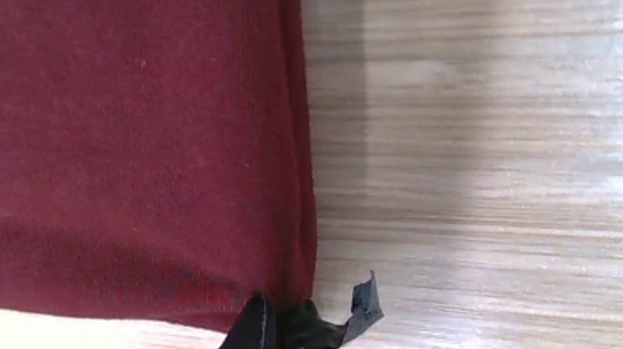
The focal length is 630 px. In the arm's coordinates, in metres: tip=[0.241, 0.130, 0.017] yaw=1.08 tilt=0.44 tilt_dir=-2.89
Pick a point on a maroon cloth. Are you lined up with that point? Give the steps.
Maroon cloth: pixel (44, 72)
Going straight down, the gripper lands at: (288, 301)
Gap right in the image ≈ -0.054 m
Gap up in the image ≈ 0.053 m
Image right, in the arm's axes = (cos(yaw), sin(yaw)) = (cos(1.08), sin(1.08)) = (0.471, 0.882)
Image up, in the arm's axes = (-sin(yaw), cos(yaw)) = (-0.882, 0.471)
Move = gap right × image right + gap up × image up = -0.054 × (0.471, 0.882) + 0.053 × (-0.882, 0.471) = (-0.072, -0.023) m
New position = tip + move = (0.241, 0.130) + (-0.072, -0.023) = (0.169, 0.107) m
Length of the move = √((-0.072)² + (-0.023)²) = 0.076 m
Lined up (within 0.02 m)? 0.076 ≥ 0.02, so no
